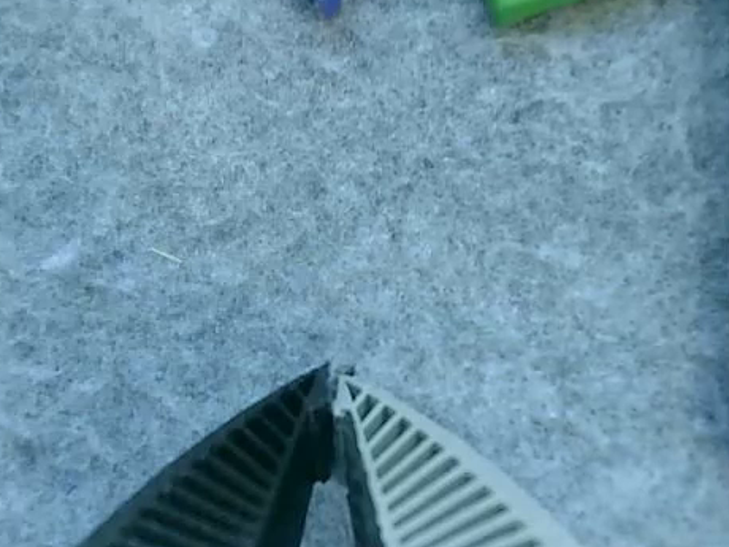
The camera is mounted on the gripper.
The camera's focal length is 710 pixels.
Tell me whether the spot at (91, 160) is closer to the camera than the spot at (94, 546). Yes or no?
No.
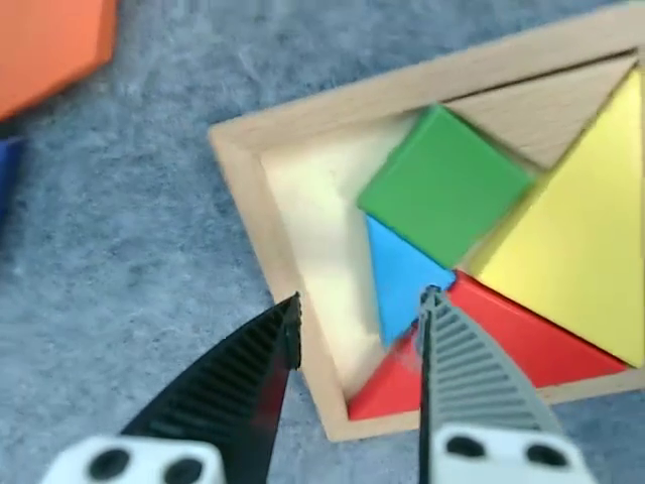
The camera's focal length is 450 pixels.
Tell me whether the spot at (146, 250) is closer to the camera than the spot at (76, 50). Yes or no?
No.
